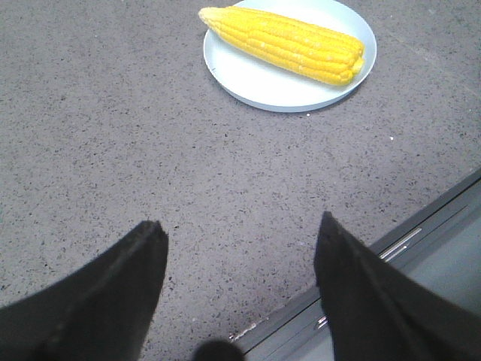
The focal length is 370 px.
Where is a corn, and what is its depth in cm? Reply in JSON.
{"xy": [323, 54], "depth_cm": 35.2}
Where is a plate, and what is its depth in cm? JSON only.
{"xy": [266, 86], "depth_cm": 38.4}
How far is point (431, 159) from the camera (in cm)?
33.1
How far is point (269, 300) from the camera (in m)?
0.270
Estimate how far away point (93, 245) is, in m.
0.300
